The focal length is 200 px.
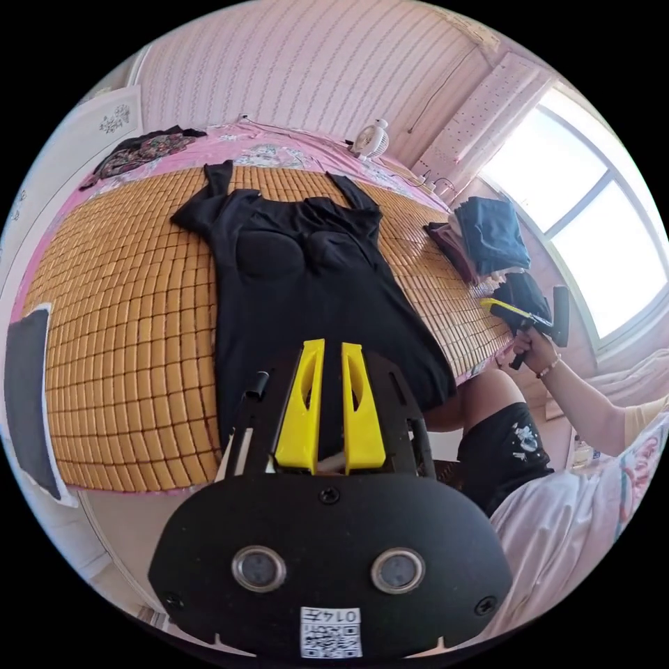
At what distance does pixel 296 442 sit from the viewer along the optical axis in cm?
6.5

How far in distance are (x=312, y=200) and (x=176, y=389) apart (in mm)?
521

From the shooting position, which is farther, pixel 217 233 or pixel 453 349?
pixel 453 349

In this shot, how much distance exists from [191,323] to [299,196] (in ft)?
1.479

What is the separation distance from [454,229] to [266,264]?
65.0 centimetres

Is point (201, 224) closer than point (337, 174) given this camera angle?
Yes

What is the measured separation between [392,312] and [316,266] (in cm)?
16.9

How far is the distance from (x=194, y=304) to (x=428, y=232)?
0.788m

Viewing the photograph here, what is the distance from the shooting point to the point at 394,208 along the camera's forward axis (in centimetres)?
64.5

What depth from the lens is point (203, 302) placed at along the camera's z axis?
0.822 ft

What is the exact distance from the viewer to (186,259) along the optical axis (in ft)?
0.874

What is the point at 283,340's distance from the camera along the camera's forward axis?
27.2 cm

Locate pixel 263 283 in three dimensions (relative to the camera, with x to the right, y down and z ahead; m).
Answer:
(-0.117, -0.092, 0.291)

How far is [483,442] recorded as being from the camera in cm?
31.4

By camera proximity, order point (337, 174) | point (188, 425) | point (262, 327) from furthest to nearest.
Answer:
point (337, 174) → point (262, 327) → point (188, 425)

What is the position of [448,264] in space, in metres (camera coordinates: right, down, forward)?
(0.394, -0.274, 0.601)

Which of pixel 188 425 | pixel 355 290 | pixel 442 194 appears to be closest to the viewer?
pixel 188 425

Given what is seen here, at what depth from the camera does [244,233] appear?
0.315 metres

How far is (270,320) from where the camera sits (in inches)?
10.85

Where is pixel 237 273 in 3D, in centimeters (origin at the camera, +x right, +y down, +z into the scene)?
(-15.8, -10.8, 27.8)

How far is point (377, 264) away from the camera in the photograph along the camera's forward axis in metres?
0.414

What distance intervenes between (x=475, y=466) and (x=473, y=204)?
2.399ft

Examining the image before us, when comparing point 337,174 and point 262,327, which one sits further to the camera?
point 337,174
